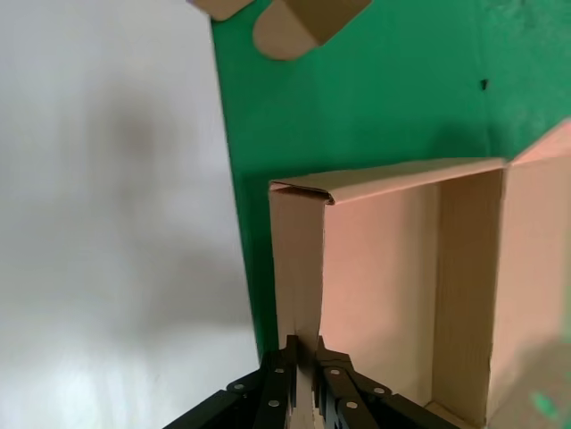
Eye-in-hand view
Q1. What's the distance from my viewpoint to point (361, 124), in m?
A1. 0.293 metres or so.

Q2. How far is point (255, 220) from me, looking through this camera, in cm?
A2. Close to 24.6 centimetres.

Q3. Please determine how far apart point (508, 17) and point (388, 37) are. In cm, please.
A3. I get 19.8 centimetres.

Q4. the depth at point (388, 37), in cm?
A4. Estimated at 30.8 centimetres.

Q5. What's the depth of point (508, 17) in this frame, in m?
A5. Its depth is about 0.396 metres.

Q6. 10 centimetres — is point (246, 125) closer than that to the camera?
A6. nope

